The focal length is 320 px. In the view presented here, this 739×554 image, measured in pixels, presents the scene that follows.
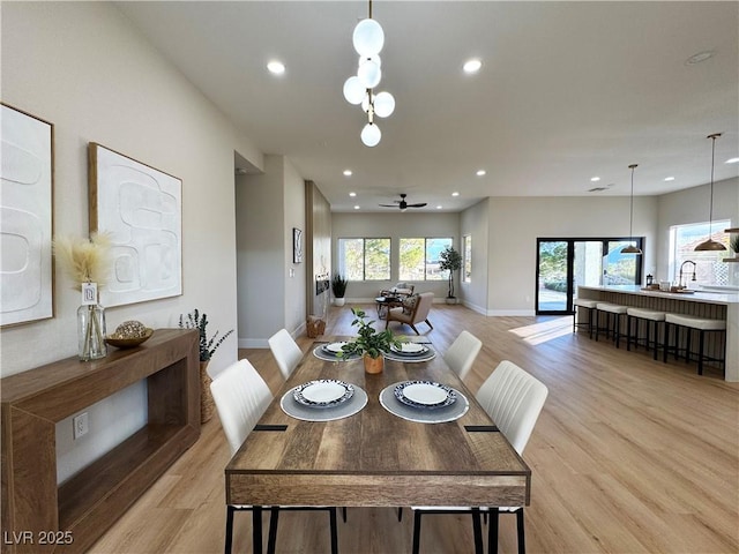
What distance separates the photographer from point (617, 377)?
3.76 meters

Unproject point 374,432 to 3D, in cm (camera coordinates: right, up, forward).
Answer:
(2, -56, 115)

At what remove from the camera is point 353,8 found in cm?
198

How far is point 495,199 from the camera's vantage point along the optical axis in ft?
25.6

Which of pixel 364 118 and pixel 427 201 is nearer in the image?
pixel 364 118

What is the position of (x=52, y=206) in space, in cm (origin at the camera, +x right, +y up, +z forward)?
(-156, 35, 157)

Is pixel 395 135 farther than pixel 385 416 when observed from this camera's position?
Yes

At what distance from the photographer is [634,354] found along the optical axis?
15.5ft

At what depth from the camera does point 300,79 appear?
2.75 metres

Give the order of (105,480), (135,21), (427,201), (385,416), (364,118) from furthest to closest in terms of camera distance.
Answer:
(427,201) > (364,118) > (135,21) > (105,480) > (385,416)

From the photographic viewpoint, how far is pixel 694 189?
6.76 metres

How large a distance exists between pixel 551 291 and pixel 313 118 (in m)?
7.19

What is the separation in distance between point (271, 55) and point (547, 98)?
2.58 m

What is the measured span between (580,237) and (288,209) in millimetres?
7063

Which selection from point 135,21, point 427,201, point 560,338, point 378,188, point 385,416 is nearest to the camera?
point 385,416

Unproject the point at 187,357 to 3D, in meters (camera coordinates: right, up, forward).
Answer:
(-1.27, -0.56, 2.24)

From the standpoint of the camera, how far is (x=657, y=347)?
4.72m

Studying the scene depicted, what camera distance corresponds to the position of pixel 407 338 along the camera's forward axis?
2.09 m

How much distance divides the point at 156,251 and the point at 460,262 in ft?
29.1

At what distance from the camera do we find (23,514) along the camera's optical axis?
1.18 meters

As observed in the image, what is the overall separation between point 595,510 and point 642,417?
158 cm

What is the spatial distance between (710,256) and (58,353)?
9.84 meters

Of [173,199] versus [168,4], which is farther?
[173,199]
